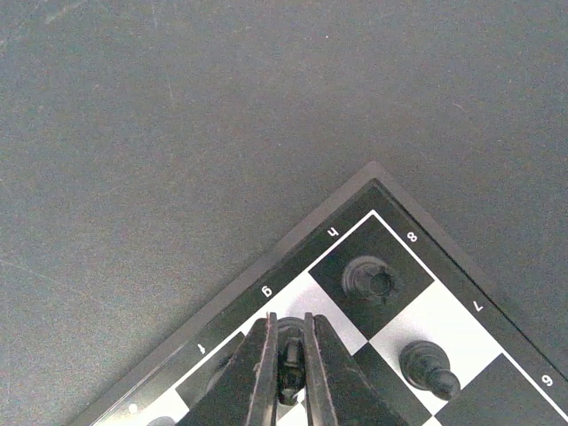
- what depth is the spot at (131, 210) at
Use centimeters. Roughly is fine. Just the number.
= 15
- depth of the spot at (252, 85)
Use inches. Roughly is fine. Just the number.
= 6
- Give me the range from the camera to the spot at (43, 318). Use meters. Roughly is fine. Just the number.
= 0.15
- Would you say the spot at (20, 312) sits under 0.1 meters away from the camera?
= No
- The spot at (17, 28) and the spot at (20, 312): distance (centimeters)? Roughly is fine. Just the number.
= 13
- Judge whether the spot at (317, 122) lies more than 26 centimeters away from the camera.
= No
